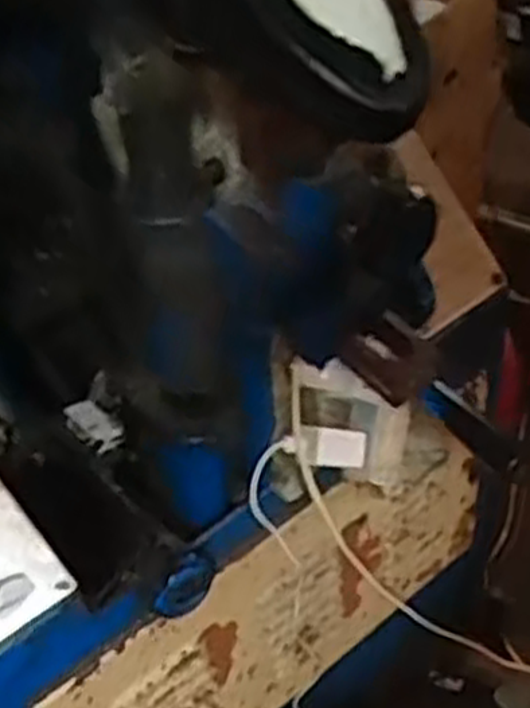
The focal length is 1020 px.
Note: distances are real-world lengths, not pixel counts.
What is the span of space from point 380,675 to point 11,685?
23.92 inches

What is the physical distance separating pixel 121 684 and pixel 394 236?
49.3cm

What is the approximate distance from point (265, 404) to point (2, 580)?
0.263 meters

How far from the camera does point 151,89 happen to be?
699mm

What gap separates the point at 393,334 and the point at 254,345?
205 mm

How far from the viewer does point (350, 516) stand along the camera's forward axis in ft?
3.392

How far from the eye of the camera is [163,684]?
0.932m

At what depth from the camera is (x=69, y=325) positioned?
1266 mm

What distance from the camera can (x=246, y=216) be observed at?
716 mm

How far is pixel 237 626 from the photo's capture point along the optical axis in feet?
3.235

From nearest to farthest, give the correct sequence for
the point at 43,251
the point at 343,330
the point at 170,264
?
the point at 343,330
the point at 170,264
the point at 43,251

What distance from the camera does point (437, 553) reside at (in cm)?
122.1

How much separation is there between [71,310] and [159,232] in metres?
0.460

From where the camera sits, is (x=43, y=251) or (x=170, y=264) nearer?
(x=170, y=264)

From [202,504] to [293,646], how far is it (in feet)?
0.648

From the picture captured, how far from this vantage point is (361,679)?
4.207ft

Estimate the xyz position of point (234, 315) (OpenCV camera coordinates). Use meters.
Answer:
(-0.023, -0.028, 0.832)

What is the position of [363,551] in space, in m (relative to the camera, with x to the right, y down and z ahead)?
(0.107, 0.215, 1.087)

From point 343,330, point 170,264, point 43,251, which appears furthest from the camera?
point 43,251

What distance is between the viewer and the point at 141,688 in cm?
91.5

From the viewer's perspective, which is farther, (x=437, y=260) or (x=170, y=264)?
(x=437, y=260)

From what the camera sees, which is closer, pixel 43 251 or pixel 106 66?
pixel 106 66

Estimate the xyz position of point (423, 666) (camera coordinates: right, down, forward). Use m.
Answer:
(0.211, 0.421, 1.314)
